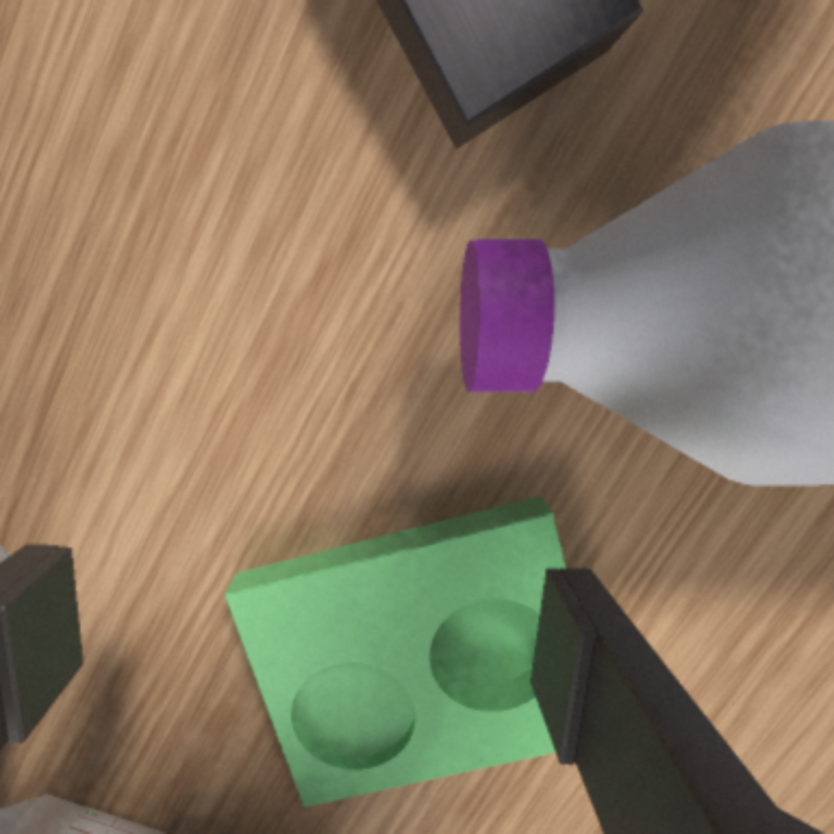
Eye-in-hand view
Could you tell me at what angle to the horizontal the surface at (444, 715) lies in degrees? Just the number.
0

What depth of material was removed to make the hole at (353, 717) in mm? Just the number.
5

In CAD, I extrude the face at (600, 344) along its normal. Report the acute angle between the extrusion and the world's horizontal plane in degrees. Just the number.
55

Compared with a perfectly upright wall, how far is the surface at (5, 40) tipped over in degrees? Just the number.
90

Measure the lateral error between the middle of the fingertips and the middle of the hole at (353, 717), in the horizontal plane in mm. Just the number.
61

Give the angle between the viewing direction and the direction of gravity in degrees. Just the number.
13

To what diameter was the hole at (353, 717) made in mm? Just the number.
36

